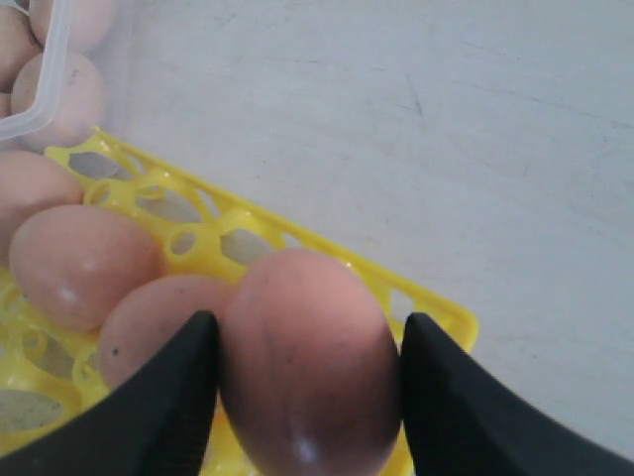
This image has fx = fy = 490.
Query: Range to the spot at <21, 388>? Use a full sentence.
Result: From where the picture was taken, the spot at <21, 388> is about 19 cm away.
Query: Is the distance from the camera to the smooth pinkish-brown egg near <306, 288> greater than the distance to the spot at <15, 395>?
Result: No
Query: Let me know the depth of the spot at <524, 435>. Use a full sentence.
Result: The spot at <524, 435> is at a depth of 7 cm.
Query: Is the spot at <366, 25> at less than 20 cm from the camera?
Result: No
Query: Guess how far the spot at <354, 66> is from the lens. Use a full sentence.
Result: Looking through the camera, the spot at <354, 66> is about 25 cm away.
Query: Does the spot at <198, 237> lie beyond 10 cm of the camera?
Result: Yes
